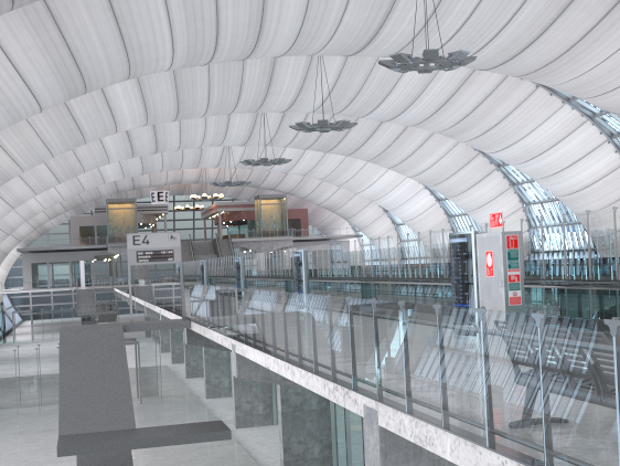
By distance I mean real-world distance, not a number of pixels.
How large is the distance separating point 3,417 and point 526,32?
30427 mm

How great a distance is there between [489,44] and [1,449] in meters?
28.5

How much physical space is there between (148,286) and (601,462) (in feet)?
136

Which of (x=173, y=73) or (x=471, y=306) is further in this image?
(x=173, y=73)

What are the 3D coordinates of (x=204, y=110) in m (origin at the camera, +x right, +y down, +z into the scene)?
(-6.76, -7.88, 64.29)

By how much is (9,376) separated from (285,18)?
21.0m

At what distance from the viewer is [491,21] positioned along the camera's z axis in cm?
4542

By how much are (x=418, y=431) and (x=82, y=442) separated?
1377cm

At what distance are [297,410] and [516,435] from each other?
23.9 meters

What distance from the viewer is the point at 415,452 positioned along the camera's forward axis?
10.2 metres

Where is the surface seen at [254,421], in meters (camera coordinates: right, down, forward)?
(-2.25, 7.67, 40.02)

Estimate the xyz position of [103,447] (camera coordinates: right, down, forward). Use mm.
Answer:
(-4315, 4502, 20837)

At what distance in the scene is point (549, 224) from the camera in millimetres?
19558

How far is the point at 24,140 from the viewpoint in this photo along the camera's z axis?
193 feet

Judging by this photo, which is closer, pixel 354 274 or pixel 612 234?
pixel 612 234

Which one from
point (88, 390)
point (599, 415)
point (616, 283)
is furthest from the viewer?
point (88, 390)

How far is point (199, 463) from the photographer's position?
32.8 metres

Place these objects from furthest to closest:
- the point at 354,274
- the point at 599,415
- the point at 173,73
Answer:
the point at 173,73 > the point at 354,274 > the point at 599,415

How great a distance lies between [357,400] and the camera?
35.8 feet

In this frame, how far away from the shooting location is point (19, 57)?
40.1m

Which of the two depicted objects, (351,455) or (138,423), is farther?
(138,423)

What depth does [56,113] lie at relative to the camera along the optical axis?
5806cm

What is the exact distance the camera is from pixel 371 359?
10.3 metres
